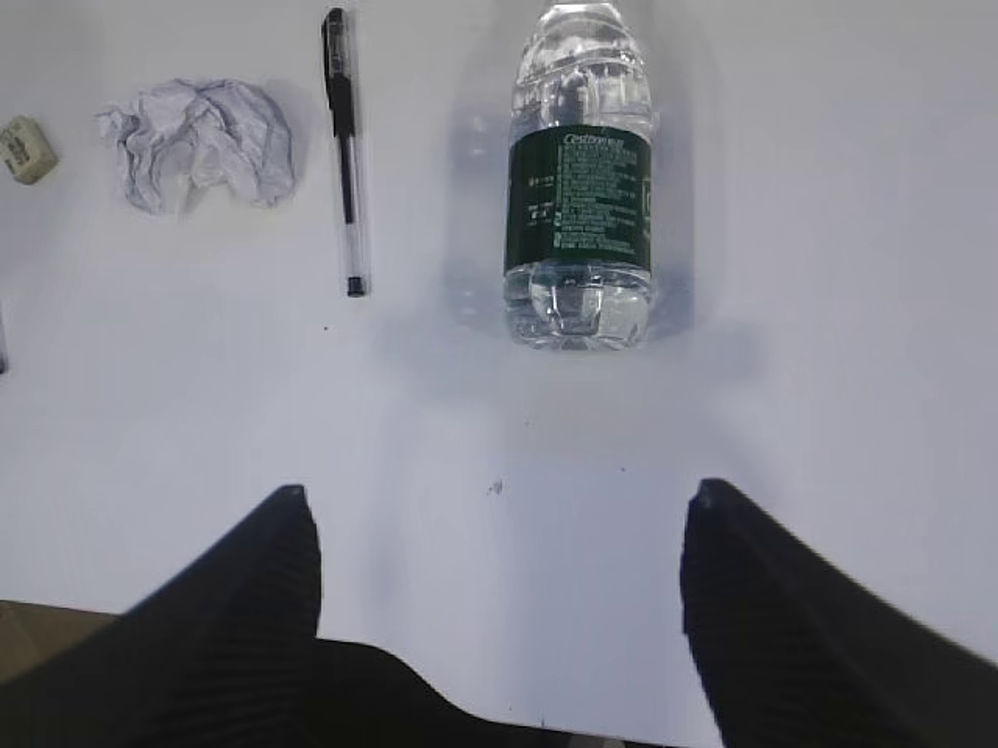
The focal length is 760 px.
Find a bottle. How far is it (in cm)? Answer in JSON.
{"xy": [580, 292], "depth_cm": 29.1}
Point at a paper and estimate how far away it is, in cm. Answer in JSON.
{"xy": [203, 136], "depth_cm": 36.2}
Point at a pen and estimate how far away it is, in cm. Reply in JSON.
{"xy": [334, 27], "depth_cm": 38.9}
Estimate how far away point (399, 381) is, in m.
0.361
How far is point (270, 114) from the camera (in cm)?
37.8
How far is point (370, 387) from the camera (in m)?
0.364
